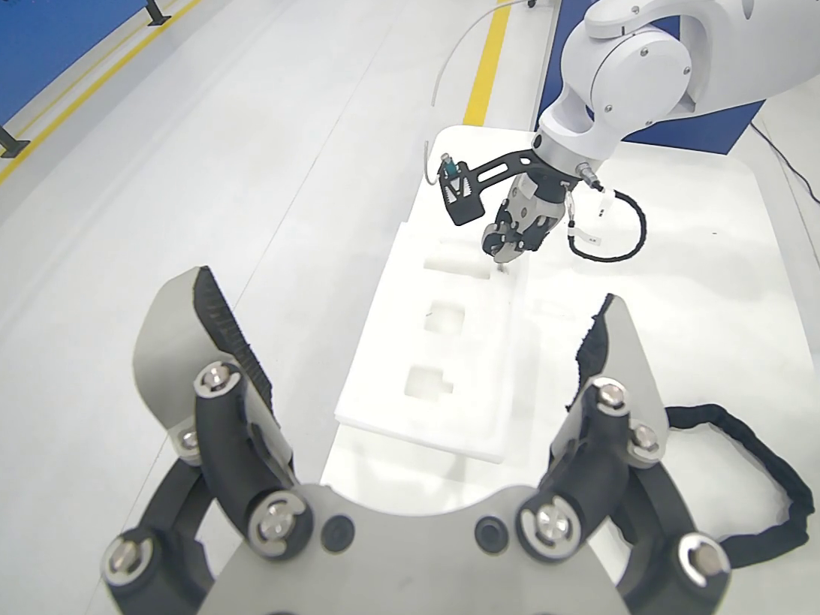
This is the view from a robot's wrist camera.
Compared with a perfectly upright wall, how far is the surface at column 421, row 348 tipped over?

87 deg

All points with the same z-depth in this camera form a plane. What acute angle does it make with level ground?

29 deg

